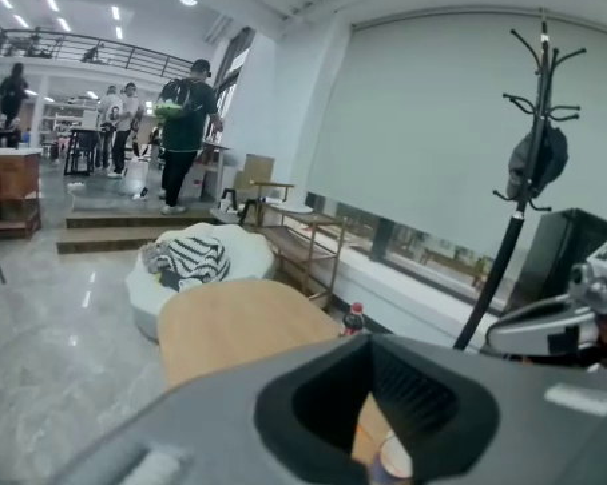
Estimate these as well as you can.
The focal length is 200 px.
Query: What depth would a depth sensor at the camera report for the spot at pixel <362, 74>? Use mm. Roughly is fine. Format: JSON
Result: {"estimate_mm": 1357}
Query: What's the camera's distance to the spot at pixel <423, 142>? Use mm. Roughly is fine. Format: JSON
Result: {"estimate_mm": 1061}
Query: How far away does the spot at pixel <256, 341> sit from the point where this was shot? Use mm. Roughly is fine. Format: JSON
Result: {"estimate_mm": 541}
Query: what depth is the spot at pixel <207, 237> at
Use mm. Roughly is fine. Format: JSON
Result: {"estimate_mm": 1295}
